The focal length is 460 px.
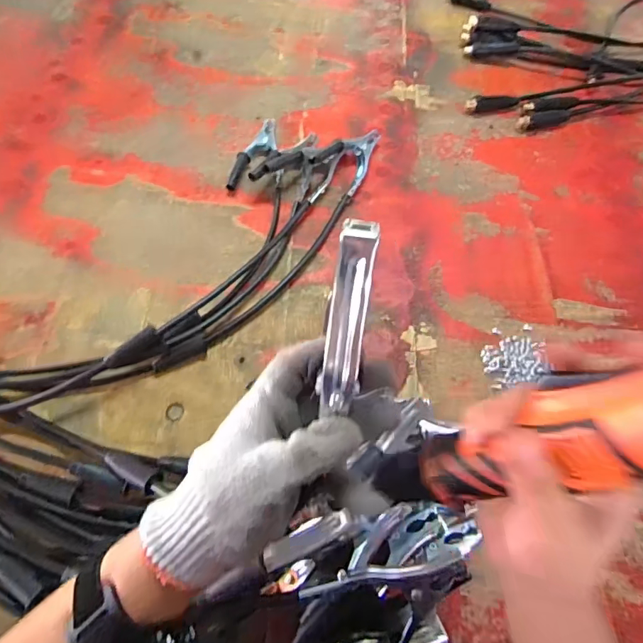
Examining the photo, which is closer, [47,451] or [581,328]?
[47,451]

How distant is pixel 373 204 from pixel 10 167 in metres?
0.548

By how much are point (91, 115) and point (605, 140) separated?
850 millimetres

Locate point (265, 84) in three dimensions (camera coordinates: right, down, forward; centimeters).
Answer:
(-9.8, -41.8, 75.8)

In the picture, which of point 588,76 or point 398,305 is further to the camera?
point 588,76

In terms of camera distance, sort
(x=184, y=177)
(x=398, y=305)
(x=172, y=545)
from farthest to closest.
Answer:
(x=184, y=177), (x=398, y=305), (x=172, y=545)

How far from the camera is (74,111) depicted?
0.710 meters

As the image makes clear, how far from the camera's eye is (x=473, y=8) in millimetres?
878

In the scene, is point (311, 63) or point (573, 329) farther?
point (311, 63)

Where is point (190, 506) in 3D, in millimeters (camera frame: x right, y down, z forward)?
(-74, 102, 272)

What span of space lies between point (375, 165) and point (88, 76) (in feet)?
1.733

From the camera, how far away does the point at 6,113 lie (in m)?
0.703

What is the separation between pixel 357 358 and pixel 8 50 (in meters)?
0.935

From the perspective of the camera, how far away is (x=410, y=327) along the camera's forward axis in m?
0.591

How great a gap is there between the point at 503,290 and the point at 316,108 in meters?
0.426

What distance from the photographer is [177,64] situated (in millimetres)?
767

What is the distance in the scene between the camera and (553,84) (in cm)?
80.1

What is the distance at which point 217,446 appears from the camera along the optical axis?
0.278m

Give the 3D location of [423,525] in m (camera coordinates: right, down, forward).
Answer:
(0.093, 0.182, 0.449)

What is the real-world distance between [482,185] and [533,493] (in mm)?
559

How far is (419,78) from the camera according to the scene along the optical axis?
79.5cm

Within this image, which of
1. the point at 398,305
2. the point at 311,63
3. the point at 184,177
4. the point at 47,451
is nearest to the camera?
the point at 47,451

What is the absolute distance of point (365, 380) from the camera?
304 mm
